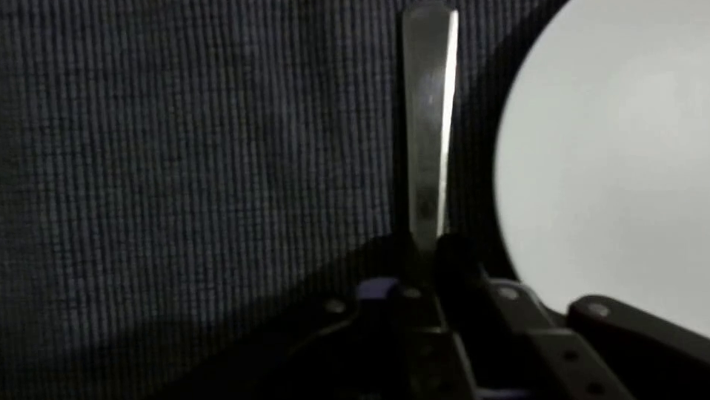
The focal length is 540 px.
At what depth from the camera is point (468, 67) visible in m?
0.171

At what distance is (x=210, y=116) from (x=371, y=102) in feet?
0.165

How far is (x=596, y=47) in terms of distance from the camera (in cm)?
16.4

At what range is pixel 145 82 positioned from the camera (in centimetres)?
17.0

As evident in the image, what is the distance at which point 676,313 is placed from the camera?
16.7cm

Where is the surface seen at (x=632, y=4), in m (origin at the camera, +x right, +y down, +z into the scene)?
(0.081, -0.058, 0.164)

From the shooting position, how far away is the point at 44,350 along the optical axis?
0.171m

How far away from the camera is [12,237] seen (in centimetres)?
17.0

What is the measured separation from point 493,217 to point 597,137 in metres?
0.038

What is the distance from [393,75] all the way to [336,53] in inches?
0.74

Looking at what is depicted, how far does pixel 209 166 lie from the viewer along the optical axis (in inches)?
6.69

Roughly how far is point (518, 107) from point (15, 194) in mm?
157

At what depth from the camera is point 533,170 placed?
163 millimetres

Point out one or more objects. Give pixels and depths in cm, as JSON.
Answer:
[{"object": "fork", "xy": [429, 110], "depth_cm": 16.8}]

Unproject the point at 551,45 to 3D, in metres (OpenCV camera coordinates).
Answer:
(0.057, -0.045, 0.162)
